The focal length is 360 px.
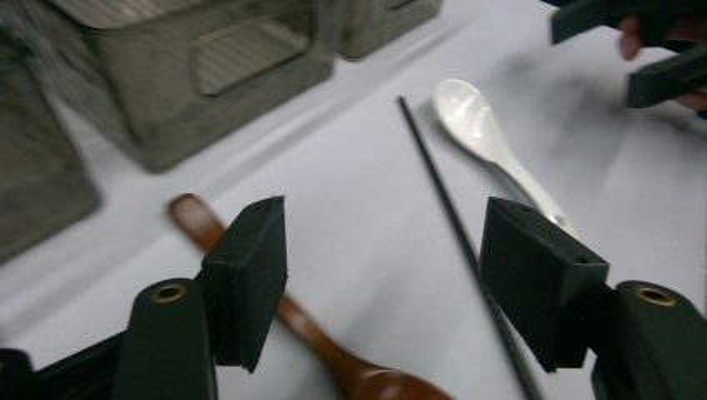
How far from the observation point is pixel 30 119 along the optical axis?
0.409 feet

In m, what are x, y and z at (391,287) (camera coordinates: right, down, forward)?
(0.018, 0.041, 0.170)

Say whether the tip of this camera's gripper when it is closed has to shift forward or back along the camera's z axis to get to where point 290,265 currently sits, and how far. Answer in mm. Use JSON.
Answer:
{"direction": "forward", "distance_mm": 55}

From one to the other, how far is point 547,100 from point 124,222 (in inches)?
12.20

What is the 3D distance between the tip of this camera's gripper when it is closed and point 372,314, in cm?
6.4

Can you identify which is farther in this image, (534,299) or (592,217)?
(592,217)

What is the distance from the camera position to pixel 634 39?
253mm

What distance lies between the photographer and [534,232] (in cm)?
8.0

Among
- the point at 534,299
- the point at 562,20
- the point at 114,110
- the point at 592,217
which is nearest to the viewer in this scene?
the point at 534,299

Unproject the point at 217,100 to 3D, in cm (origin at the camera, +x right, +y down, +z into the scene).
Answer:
(-7.1, -5.2, 18.9)

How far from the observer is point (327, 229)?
185mm

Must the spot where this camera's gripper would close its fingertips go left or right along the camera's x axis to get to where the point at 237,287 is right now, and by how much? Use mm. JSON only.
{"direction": "left", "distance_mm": 31}

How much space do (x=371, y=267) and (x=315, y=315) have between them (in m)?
0.036

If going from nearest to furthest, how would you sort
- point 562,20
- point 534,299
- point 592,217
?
point 534,299, point 592,217, point 562,20

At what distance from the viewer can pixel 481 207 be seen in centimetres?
21.1

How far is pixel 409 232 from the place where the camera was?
0.192 m

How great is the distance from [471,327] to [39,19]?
0.229 metres

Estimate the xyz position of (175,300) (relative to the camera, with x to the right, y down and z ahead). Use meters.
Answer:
(-0.030, 0.017, 0.062)

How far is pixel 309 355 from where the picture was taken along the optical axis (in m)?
0.146

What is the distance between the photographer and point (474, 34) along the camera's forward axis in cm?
34.9

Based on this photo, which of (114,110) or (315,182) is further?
(315,182)

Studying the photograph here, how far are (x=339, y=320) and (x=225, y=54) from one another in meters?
0.137

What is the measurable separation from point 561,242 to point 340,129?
175 millimetres

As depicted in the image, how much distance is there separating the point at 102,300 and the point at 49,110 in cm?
7.5

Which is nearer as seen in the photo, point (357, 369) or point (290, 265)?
point (357, 369)

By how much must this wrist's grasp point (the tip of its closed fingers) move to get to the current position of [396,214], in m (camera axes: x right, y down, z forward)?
(0.014, 0.001, 0.084)

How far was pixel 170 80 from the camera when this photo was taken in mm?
160
